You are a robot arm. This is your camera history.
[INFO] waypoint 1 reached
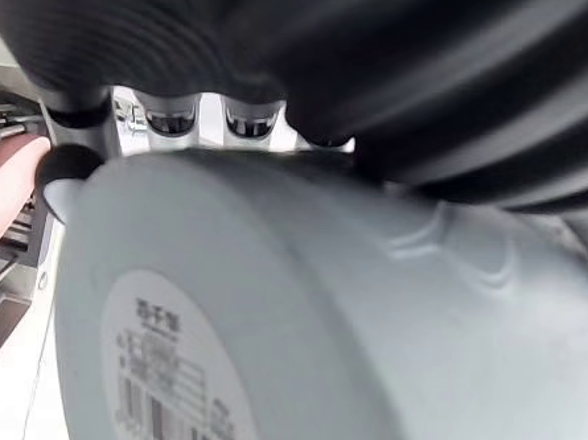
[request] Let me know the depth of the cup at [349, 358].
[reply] 47 millimetres
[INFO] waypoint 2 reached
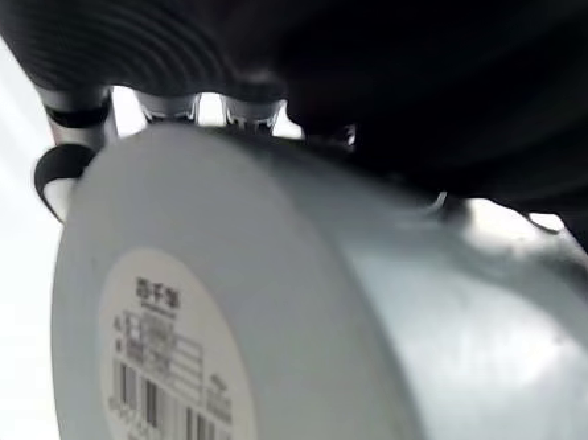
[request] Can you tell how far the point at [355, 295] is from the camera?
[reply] 51 millimetres
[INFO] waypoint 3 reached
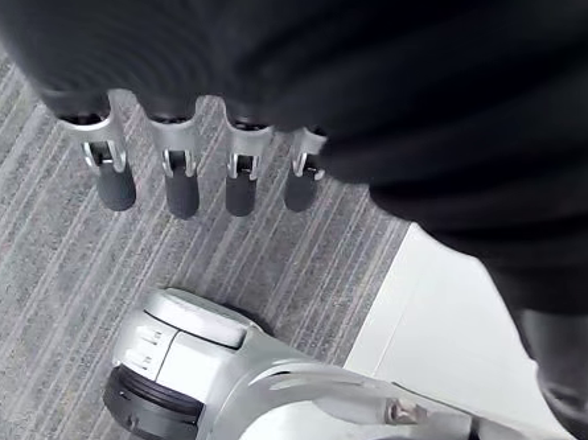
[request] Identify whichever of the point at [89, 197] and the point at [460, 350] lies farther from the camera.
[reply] the point at [89, 197]
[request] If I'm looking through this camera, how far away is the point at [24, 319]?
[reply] 522 millimetres
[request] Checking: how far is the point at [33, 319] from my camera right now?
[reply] 525 millimetres
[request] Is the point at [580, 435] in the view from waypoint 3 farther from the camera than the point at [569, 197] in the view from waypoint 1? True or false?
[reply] true
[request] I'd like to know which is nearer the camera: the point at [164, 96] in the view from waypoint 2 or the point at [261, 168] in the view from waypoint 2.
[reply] the point at [261, 168] in the view from waypoint 2
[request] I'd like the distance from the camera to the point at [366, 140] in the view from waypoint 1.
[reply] 67 millimetres
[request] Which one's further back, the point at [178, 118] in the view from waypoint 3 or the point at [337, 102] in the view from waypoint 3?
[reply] the point at [178, 118] in the view from waypoint 3
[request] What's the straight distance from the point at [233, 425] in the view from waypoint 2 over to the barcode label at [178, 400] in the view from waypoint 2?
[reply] 14 millimetres
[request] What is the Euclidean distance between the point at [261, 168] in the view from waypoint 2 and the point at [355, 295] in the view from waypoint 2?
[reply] 23 millimetres
